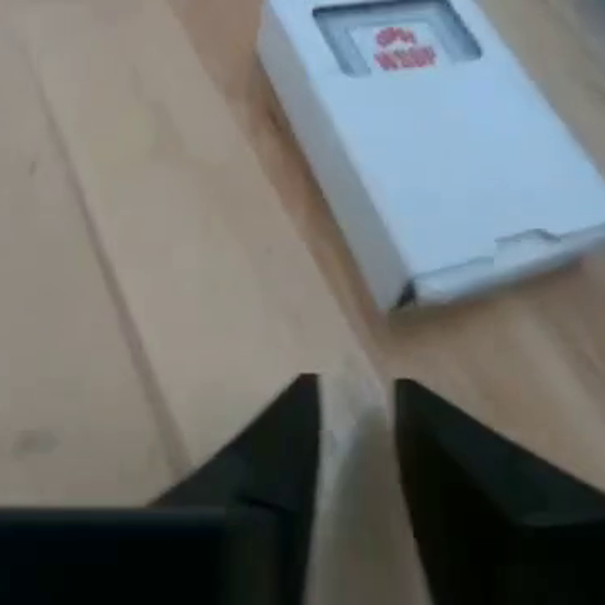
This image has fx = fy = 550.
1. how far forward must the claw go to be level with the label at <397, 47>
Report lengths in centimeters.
5.8 cm
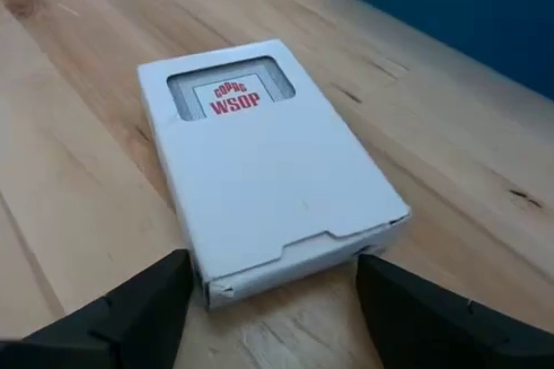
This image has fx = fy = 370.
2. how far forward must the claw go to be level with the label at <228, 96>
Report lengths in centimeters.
3.2 cm
